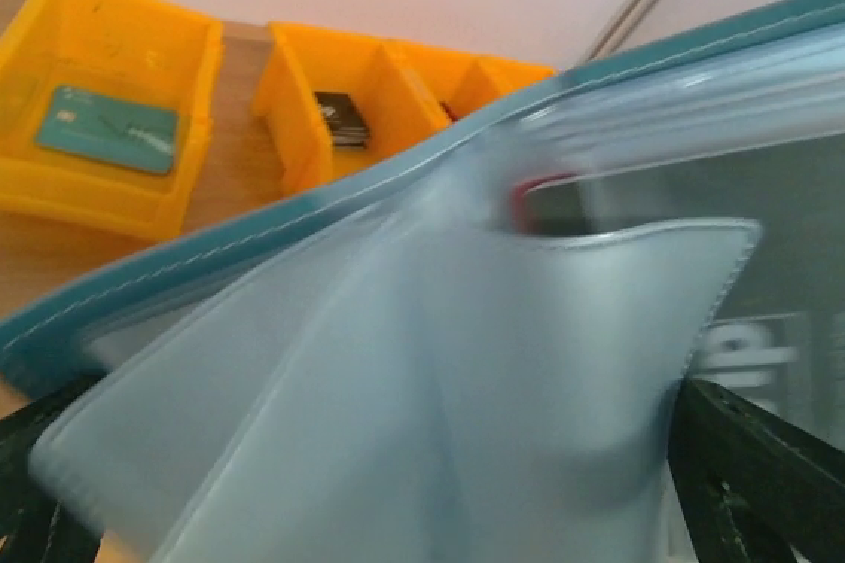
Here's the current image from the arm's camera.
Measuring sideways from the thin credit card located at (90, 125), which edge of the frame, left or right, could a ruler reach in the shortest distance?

left

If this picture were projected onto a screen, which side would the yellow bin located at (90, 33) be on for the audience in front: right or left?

left

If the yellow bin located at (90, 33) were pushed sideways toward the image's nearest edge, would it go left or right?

left

